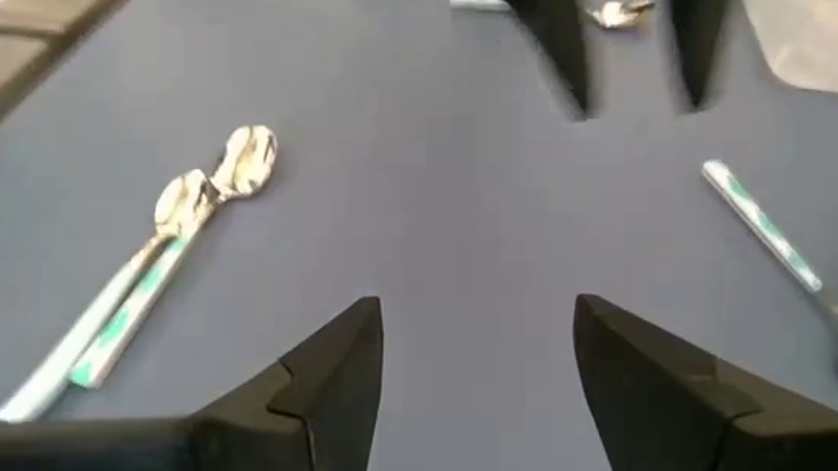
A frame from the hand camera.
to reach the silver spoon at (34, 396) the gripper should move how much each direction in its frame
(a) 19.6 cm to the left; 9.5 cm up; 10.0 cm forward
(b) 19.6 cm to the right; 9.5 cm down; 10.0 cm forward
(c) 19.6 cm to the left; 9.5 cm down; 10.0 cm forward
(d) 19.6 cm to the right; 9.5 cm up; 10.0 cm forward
c

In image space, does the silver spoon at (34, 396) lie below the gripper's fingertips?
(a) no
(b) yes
b

